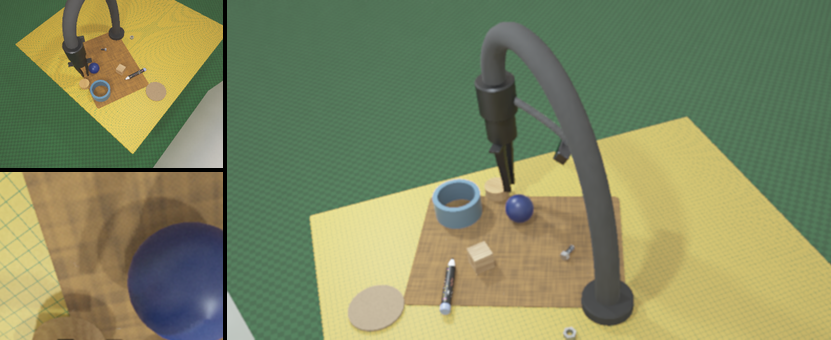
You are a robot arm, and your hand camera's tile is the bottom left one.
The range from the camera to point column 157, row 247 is 0.128 m.
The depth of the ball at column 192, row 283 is 0.117 m.
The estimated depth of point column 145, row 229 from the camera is 0.162 m.
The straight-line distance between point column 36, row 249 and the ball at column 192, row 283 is 0.089 m.
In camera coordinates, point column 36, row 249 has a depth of 0.166 m.
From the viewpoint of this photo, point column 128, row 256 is 0.169 m away.
